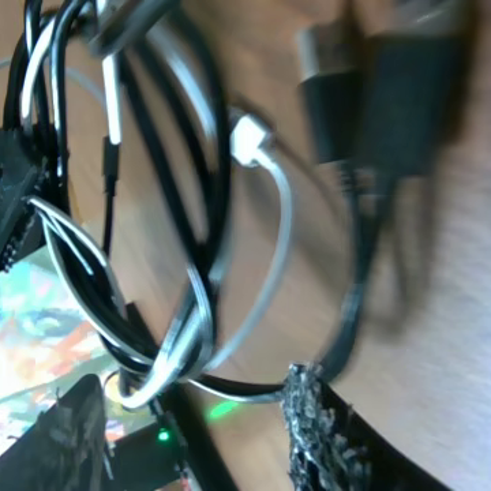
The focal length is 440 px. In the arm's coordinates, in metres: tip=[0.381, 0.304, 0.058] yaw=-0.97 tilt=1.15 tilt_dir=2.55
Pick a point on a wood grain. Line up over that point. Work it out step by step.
Wood grain: pixel (483, 381)
Spot straight below the gripper: (411, 302)
Error right in the picture: about 0.024 m
Error up in the picture: about -0.003 m
Picture right, in the arm's axes = (cos(yaw), sin(yaw)) = (cos(-0.97), sin(-0.97)) = (0.565, -0.825)
Picture up, in the arm's axes = (-sin(yaw), cos(yaw)) = (0.825, 0.565)
Move = error right * picture right + error up * picture up = 0.024 * (0.565, -0.825) + (-0.003) * (0.825, 0.565) = (0.011, -0.021) m
Goal = tip + move = (0.381, 0.304) + (0.011, -0.021) = (0.392, 0.283) m
Length of the move = sqrt(0.011^2 + (-0.021)^2) = 0.024 m
Lined up before the move (within 0.02 m)? 0.024 >= 0.02, so no
